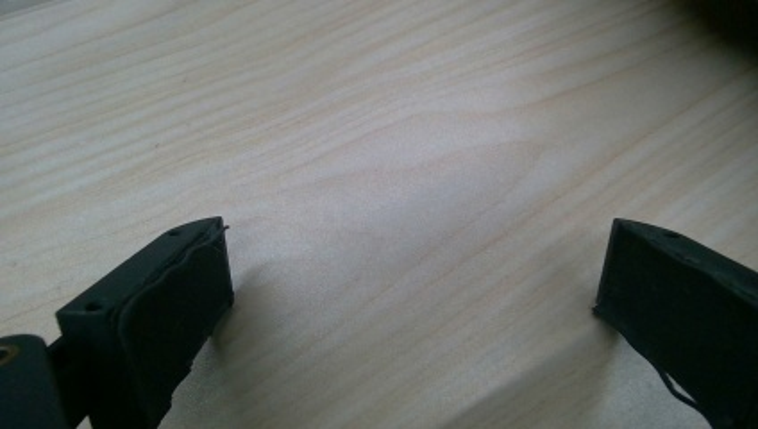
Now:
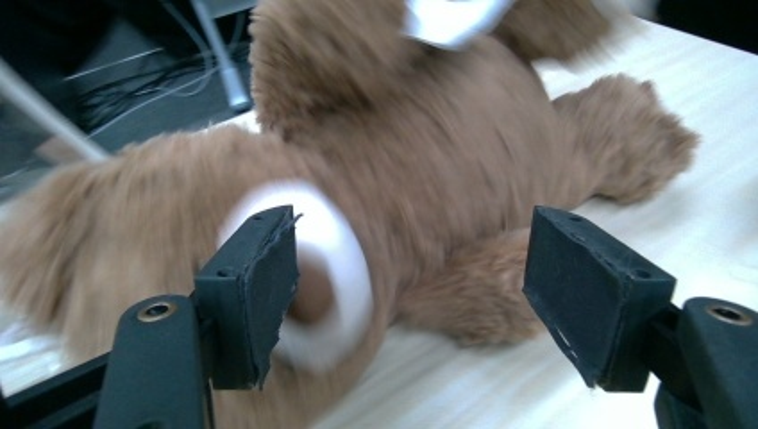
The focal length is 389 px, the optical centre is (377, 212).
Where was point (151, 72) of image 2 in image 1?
out of view
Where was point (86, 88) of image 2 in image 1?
out of view
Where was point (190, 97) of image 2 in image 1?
out of view
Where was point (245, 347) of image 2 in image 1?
on the gripper
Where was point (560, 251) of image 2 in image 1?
on the gripper
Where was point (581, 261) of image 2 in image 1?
on the gripper
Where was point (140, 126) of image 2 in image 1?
out of view
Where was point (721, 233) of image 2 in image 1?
out of view
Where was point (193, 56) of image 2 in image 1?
out of view
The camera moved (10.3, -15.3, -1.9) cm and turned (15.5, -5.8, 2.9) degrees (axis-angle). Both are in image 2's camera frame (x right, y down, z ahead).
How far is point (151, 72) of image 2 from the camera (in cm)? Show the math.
Same point in image 1: out of view, so can't triangulate
Depth by eye ≈ 206.8 cm
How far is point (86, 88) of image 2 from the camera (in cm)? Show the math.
Same point in image 1: out of view, so can't triangulate
Depth by eye ≈ 196.4 cm
